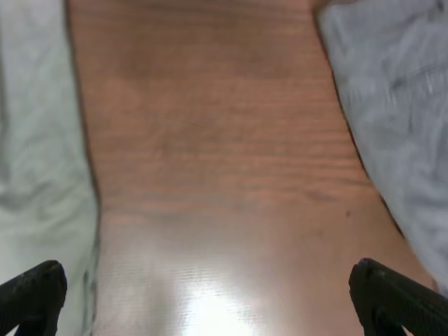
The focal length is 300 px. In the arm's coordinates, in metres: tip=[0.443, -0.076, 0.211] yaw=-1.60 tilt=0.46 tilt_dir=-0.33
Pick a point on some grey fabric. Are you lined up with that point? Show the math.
Grey fabric: pixel (417, 52)
Spot straight below the gripper: (179, 197)
Offset right in the picture ≈ 0.264 m
Offset up in the picture ≈ 0.161 m
Picture right, in the arm's axes = (cos(yaw), sin(yaw)) = (cos(-1.60), sin(-1.60)) = (-0.029, -1.000)
Picture up, in the arm's axes = (-sin(yaw), cos(yaw)) = (1.000, -0.029)
Move = offset right * picture right + offset up * picture up = 0.264 * (-0.029, -1.000) + 0.161 * (1.000, -0.029) = (0.153, -0.269) m
Target = tip + move = (0.443, -0.076) + (0.153, -0.269) = (0.596, -0.345) m
Distance to move = sqrt(0.153^2 + (-0.269)^2) = 0.309 m
Lined up (within 0.02 m)? 0.309 >= 0.02, so no
